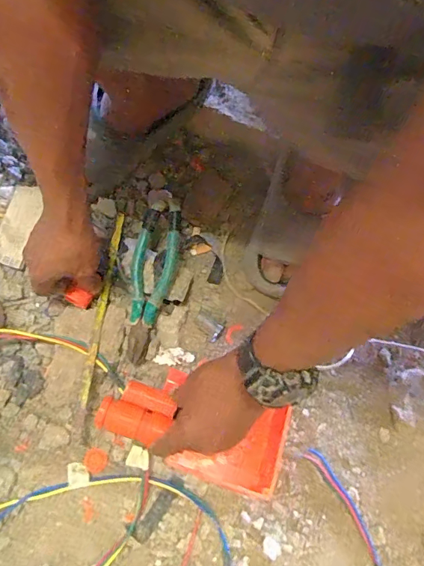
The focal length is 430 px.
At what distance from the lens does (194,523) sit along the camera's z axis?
52.3 centimetres

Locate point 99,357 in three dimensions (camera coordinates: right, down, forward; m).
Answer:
(-0.143, 0.095, 0.545)

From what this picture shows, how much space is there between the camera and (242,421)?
42.3 cm

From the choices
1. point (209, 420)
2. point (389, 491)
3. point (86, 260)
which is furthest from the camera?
point (389, 491)

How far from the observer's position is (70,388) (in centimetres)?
54.1

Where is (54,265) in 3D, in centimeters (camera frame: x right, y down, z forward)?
(-17.3, -1.9, 46.7)

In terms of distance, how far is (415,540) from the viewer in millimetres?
513

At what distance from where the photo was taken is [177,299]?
57.6cm

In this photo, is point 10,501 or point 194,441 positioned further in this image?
point 10,501

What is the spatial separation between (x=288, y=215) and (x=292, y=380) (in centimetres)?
29.4

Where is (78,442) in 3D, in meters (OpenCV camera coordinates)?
(-0.169, 0.202, 0.540)

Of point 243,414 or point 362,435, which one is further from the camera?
point 362,435

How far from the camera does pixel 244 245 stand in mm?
612

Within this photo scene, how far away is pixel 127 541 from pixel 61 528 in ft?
0.272

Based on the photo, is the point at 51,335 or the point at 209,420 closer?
the point at 209,420

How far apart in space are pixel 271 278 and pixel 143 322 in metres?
0.187

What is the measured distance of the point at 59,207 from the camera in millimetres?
420

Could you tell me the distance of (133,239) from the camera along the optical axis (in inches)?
24.15

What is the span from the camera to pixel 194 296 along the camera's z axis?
59.4 cm

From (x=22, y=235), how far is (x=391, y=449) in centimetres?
56.4

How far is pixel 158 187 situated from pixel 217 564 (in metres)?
0.501

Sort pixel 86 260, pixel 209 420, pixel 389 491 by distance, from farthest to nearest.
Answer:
1. pixel 389 491
2. pixel 86 260
3. pixel 209 420

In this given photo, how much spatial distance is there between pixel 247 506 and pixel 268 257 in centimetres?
32.1
